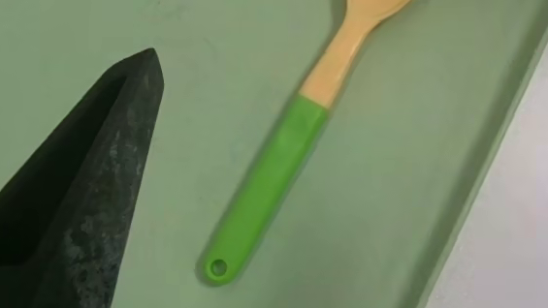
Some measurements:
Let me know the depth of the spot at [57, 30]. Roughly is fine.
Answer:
268mm
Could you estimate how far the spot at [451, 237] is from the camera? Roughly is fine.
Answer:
243mm
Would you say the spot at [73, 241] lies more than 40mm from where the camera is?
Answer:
Yes
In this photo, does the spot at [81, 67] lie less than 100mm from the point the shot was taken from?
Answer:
No
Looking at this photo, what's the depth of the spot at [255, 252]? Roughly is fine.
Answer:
249mm
